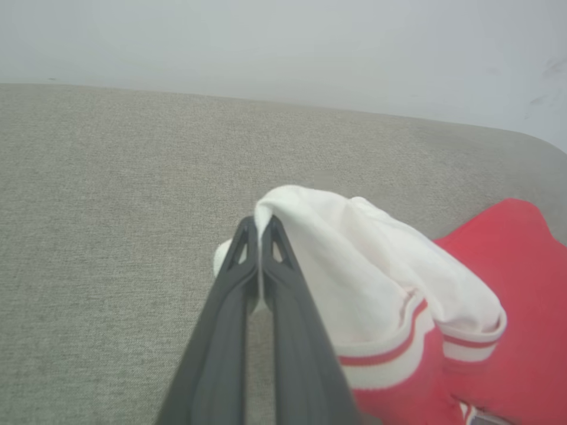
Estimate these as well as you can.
The depth of pixel (470,212) is 322 mm.
The actual distance between pixel (220,164) and pixel (470,212) is close to 275 mm.
A string stretched from pixel (198,200) to pixel (504,254) would measure 293 mm.
